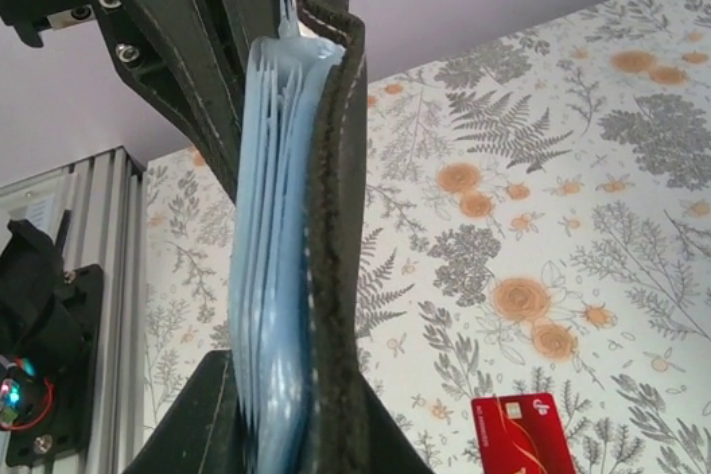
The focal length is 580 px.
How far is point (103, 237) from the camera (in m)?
0.652
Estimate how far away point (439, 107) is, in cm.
64.5
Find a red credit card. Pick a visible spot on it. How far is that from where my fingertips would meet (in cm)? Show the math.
Where the fingertips would meet: at (284, 380), depth ~ 9.5 cm
Red credit card: at (525, 458), depth ~ 36.7 cm
Ahead = object depth - fingertip depth = 36.7 - 9.5 = 27.2 cm
Right of the fingertips ~ 16.0 cm
Down from the fingertips ~ 14.7 cm
Distance = sqrt(ahead**2 + right**2 + down**2) = sqrt(27.2**2 + 16.0**2 + 14.7**2) = 34.8 cm
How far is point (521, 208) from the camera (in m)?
0.511
